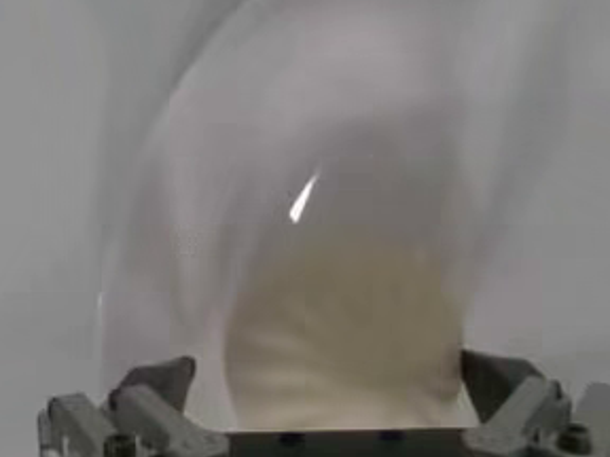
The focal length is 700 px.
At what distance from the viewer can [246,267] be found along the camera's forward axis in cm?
24.1

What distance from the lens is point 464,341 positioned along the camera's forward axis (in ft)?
0.830

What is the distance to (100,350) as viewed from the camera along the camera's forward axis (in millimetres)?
226

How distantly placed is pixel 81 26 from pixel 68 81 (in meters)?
0.020

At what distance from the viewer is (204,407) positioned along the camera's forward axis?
0.855 ft

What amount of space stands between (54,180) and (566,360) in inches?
7.72

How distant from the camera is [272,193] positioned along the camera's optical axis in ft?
0.782

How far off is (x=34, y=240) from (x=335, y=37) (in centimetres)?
12.7

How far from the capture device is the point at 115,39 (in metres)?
0.243

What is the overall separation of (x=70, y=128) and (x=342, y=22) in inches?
3.99

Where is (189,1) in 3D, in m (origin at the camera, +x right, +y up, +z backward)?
(-0.040, 0.079, -0.243)

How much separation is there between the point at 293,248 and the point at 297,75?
0.059 m

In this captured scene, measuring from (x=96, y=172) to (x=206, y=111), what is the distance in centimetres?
5.1

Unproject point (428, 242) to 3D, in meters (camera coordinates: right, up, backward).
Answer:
(0.044, -0.005, -0.248)

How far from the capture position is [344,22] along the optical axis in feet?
0.744

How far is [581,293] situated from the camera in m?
0.253

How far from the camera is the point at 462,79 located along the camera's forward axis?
0.785 ft

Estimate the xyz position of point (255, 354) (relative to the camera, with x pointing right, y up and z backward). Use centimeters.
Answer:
(-1.8, -4.6, -25.8)
